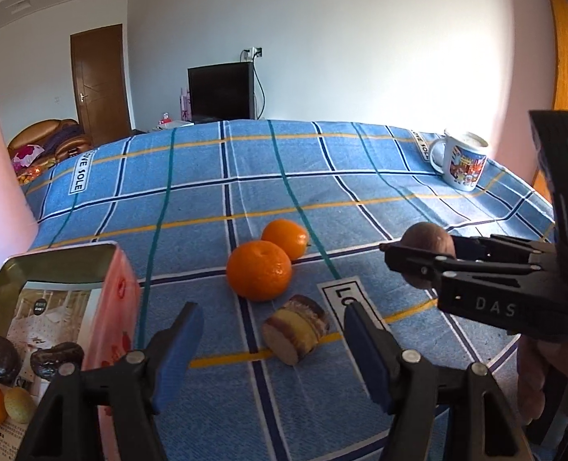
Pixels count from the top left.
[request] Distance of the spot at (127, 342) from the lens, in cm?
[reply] It's about 13.2 cm away.
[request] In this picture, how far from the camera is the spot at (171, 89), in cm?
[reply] It's 233.3 cm away.
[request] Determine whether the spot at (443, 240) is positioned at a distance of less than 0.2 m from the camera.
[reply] Yep
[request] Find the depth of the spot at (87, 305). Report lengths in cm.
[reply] Around 15.5 cm.
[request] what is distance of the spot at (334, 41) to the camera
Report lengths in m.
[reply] Roughly 1.063 m.
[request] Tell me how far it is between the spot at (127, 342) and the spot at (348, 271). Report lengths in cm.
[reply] The distance is about 18.1 cm.
